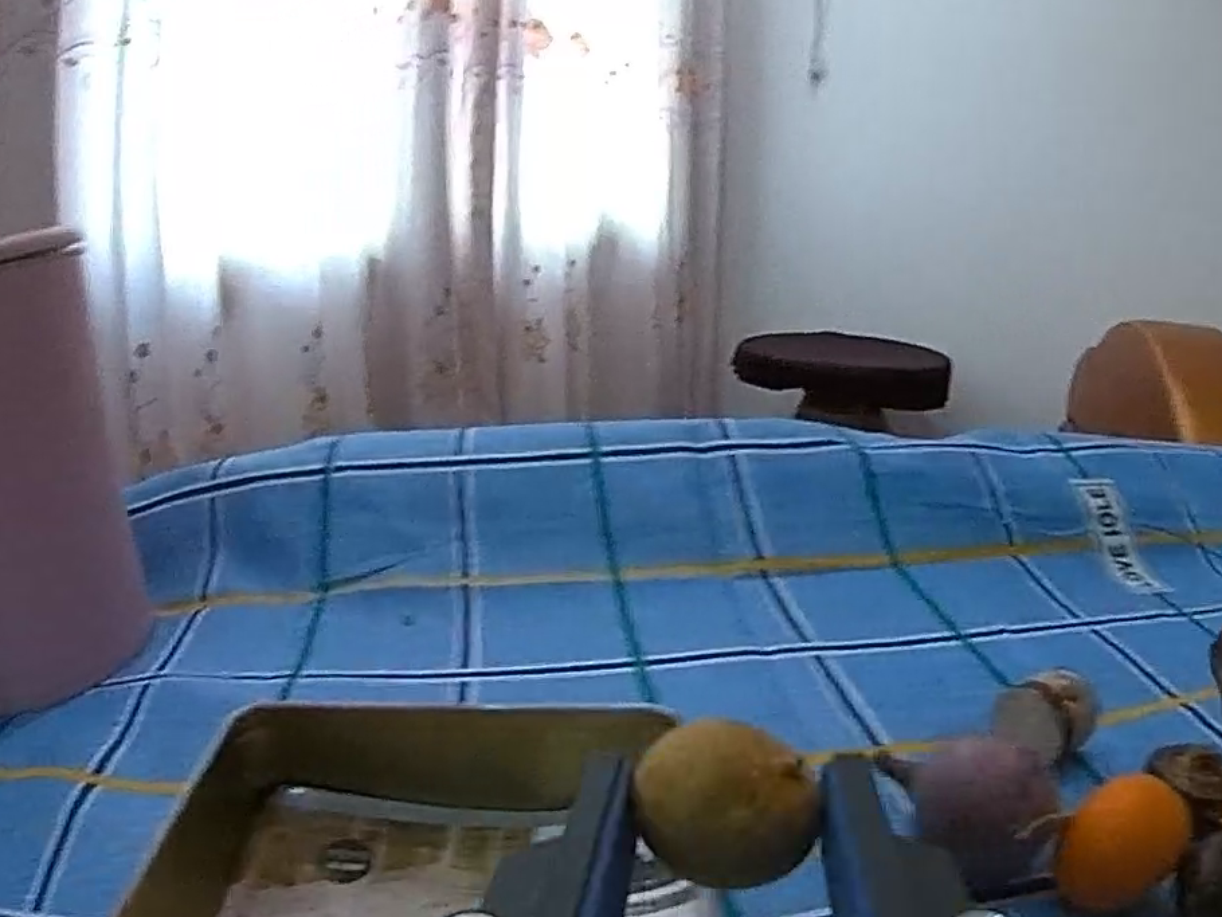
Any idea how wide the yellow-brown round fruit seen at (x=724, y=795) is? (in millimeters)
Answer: About 25 millimeters.
